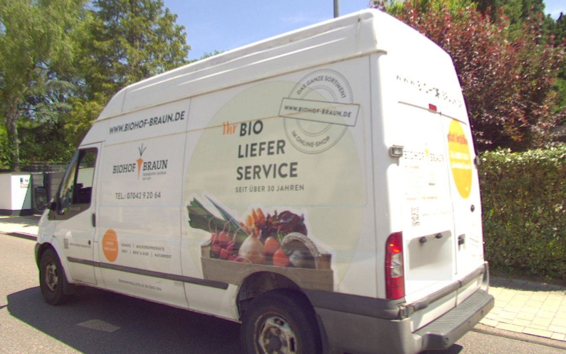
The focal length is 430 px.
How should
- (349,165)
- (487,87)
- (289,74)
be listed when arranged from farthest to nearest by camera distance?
1. (289,74)
2. (349,165)
3. (487,87)

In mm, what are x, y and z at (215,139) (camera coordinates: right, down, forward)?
(-542, -291, 3461)

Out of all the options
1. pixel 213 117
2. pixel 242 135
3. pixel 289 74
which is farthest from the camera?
pixel 213 117

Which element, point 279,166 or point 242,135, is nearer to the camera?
point 279,166

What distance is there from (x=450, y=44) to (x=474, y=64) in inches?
7.4

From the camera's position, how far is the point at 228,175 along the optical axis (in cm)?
331

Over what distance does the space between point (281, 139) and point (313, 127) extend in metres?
0.27

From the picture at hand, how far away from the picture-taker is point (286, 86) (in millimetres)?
3039

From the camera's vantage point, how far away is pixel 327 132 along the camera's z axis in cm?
278

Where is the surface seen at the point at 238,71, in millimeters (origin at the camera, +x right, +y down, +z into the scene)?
(-347, -807, 3396)

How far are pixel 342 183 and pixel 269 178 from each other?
61 centimetres

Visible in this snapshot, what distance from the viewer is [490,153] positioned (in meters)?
2.20

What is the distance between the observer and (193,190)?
11.6ft

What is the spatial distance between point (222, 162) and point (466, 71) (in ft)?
6.18

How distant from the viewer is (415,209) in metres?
2.34

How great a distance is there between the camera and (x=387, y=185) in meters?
2.46

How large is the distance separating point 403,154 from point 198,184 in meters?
1.78

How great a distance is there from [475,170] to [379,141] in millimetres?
575

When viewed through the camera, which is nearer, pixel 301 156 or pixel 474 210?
pixel 474 210

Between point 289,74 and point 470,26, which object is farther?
point 289,74

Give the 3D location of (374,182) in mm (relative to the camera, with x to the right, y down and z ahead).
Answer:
(537, 29, 2500)

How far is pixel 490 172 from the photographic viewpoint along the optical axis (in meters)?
2.16

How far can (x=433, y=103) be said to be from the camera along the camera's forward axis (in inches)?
93.6
